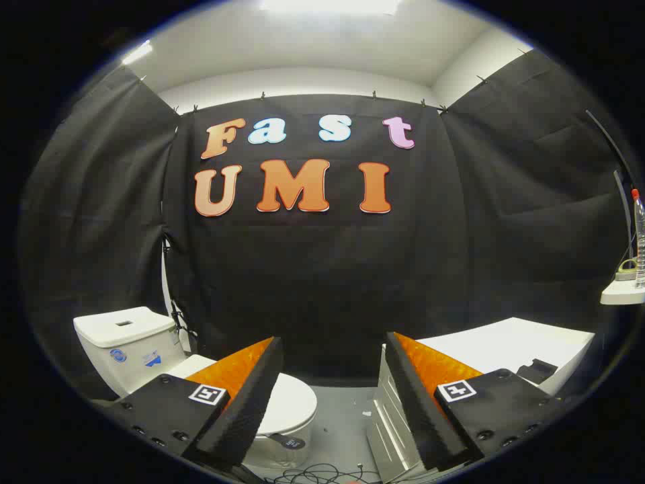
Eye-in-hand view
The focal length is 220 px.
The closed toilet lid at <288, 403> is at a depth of 44 cm.
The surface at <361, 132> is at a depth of 117 cm.
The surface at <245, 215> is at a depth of 118 cm.
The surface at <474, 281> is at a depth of 99 cm.
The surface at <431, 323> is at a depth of 106 cm.
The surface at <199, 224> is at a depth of 123 cm.
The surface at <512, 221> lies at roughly 76 cm from the camera.
